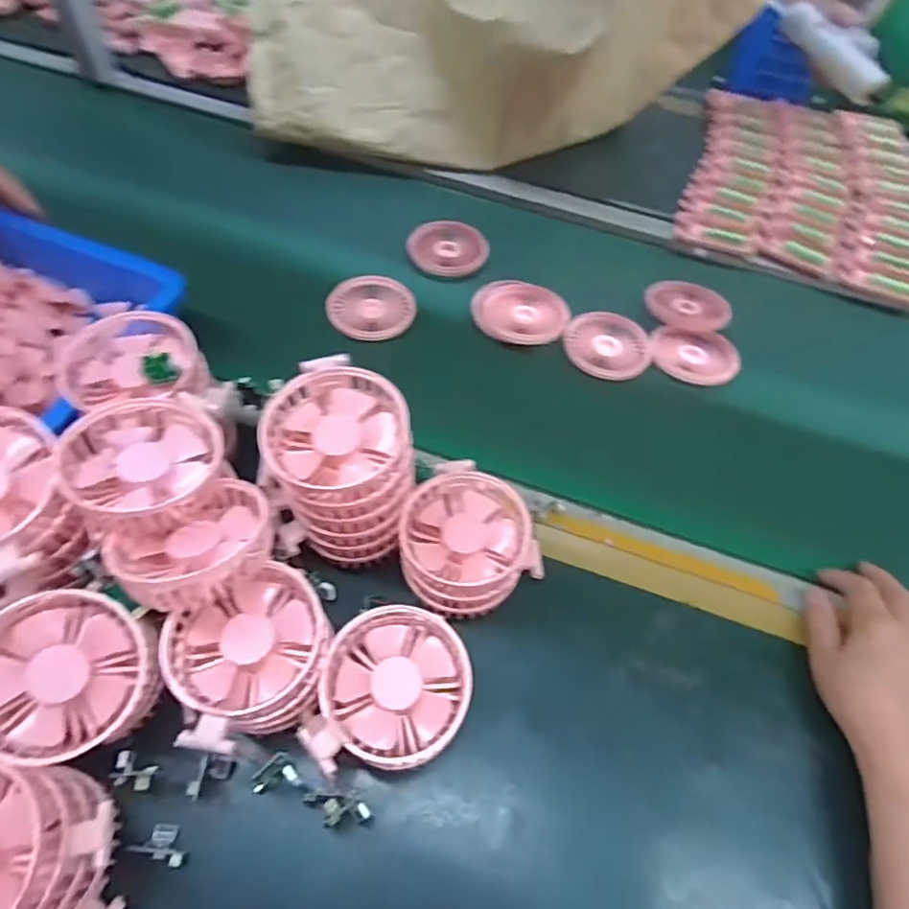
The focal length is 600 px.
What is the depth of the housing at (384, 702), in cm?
38.9
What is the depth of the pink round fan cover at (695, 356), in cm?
64.5
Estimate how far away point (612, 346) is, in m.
0.633
